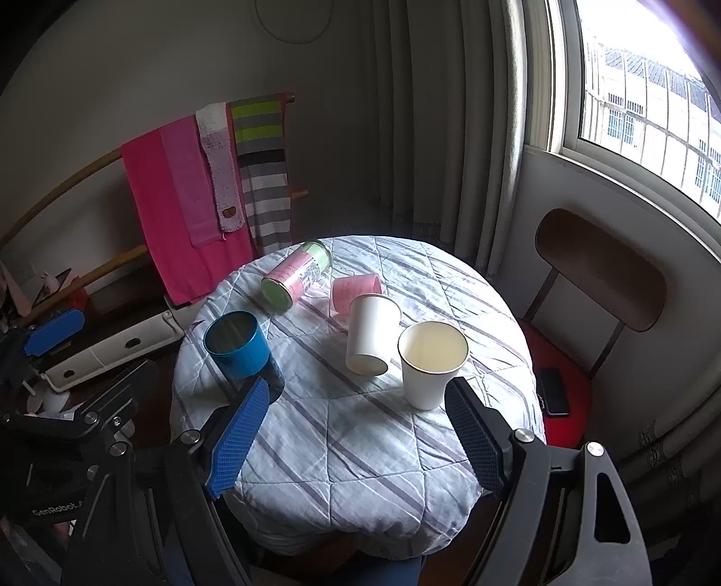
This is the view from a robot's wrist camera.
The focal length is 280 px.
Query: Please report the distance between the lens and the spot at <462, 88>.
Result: About 64.4 cm.
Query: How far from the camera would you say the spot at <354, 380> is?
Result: About 34.3 cm.
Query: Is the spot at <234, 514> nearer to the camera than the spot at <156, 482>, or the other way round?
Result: The spot at <156, 482>.
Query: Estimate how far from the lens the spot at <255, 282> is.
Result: About 51.3 cm.
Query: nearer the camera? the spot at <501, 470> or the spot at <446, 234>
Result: The spot at <501, 470>.
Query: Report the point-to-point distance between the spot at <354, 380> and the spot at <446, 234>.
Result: About 88.0 cm.
